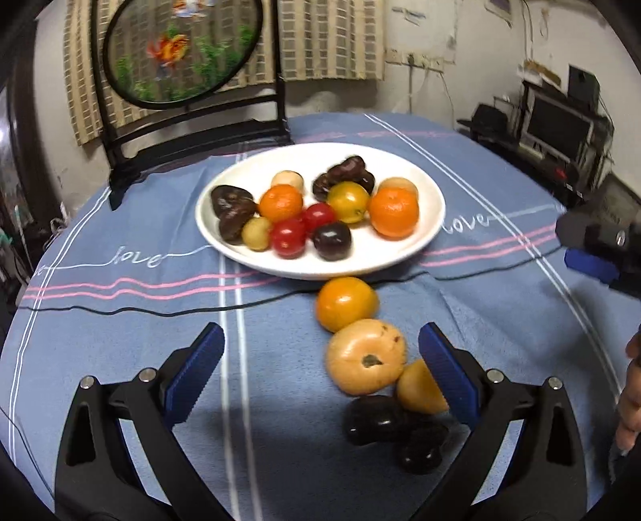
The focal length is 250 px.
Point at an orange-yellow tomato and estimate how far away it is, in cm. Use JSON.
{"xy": [344, 304], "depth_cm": 14.5}
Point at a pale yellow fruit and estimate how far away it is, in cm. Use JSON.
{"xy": [365, 355], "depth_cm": 12.1}
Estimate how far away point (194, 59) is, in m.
0.278
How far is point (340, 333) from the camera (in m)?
0.130
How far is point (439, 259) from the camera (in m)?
0.205
